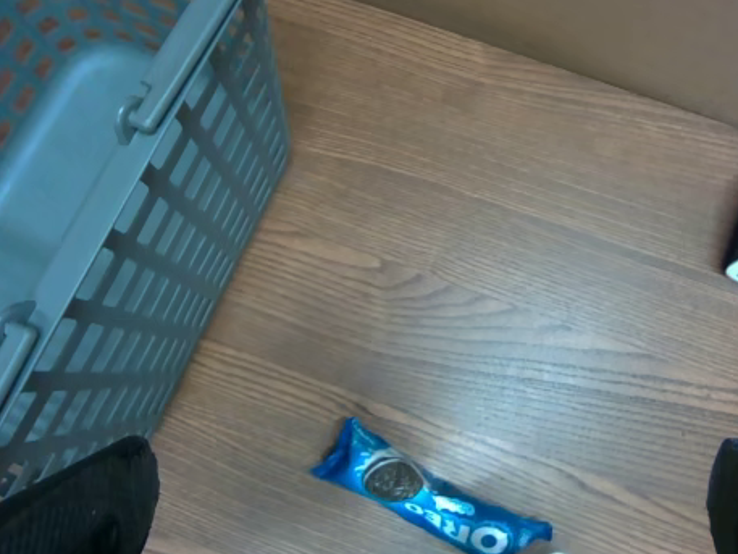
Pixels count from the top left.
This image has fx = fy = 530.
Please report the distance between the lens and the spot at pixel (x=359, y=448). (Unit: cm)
42.6 cm.

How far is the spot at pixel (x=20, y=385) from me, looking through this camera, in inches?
I'd say 8.5 in.

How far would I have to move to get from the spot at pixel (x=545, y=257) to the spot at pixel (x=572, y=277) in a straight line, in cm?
It's about 3.1 cm.

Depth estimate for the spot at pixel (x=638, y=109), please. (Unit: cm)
50.7 cm, roughly.

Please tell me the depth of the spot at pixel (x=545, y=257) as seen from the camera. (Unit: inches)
Close to 19.0 in.

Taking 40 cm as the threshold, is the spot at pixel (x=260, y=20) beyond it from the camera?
No.

